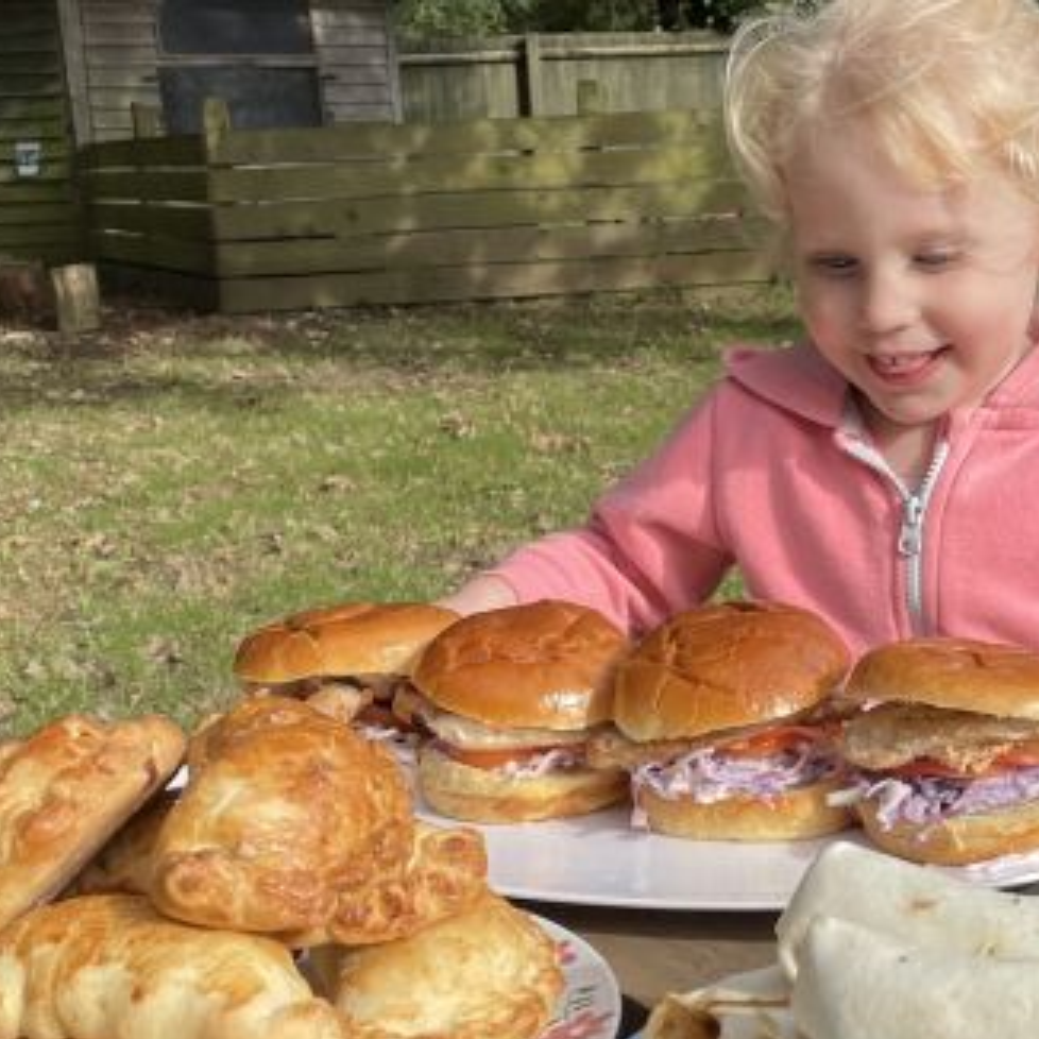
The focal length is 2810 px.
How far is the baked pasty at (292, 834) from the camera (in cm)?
89.9
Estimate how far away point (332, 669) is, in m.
1.25
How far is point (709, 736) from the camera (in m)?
1.17
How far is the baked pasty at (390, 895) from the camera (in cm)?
93.7
